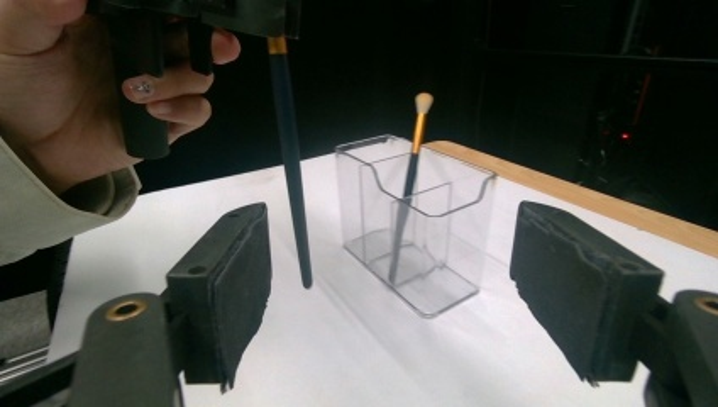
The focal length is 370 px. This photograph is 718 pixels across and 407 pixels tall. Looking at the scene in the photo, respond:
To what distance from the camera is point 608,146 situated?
1.750 meters

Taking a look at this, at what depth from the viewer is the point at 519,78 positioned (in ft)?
4.658

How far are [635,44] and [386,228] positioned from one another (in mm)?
1865

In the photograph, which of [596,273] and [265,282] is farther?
[265,282]

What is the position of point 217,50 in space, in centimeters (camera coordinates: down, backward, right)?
(-8.0, -19.2, -7.4)

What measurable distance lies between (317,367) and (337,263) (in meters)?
0.114

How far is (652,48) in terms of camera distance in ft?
5.068

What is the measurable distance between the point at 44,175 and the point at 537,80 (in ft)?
5.046

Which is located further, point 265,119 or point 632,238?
point 265,119

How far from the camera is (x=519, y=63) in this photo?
1.404 m

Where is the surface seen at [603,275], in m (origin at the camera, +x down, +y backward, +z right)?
(0.013, -0.067, 0.045)

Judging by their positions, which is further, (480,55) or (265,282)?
(480,55)

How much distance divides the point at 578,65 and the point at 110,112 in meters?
1.286

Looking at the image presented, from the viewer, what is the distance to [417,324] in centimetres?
26.7

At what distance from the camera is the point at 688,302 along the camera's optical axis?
0.195ft

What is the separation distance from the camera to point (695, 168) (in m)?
1.395

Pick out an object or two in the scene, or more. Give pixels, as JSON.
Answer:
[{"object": "clear divided holder", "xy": [454, 255]}]

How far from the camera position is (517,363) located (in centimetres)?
23.3
